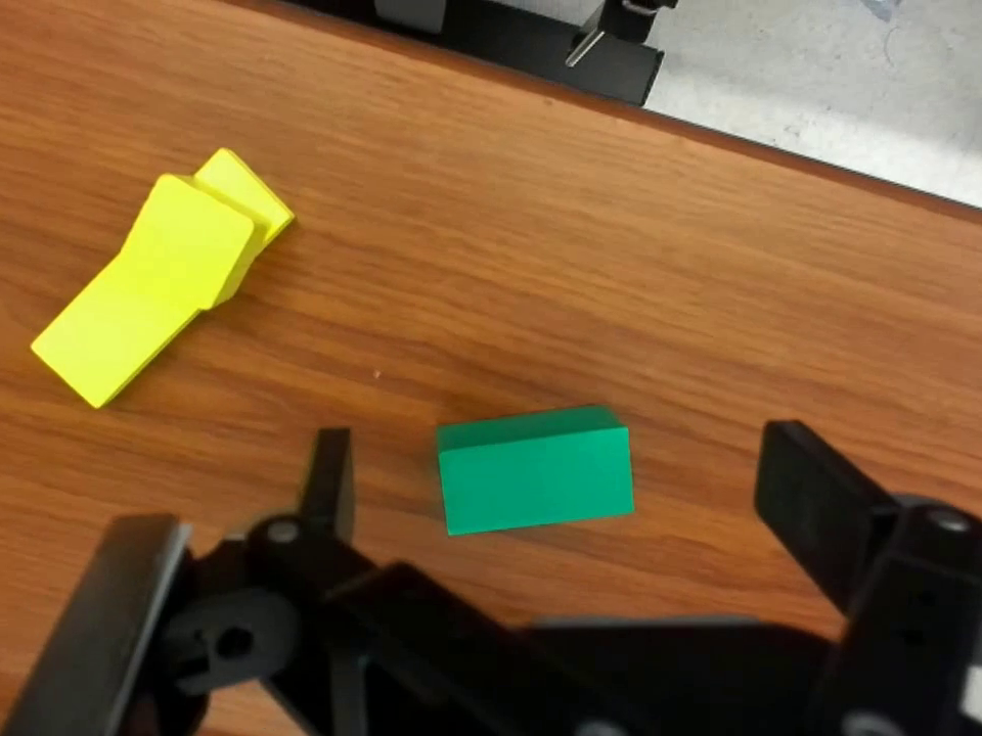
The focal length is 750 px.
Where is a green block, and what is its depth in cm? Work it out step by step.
Position in the image: (534, 466)
Endpoints: (442, 481), (630, 457)
Size in the image = sqrt((630 - 442)^2 + (481 - 457)^2) = 190 px
Actual size ≈ 5.6 cm
Distance from the camera = focal length * actual size / size in the image = 750 * 5.6 / 190 = 22.1 cm
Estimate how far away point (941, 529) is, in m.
0.109
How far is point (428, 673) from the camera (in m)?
0.080
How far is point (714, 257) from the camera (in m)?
0.250
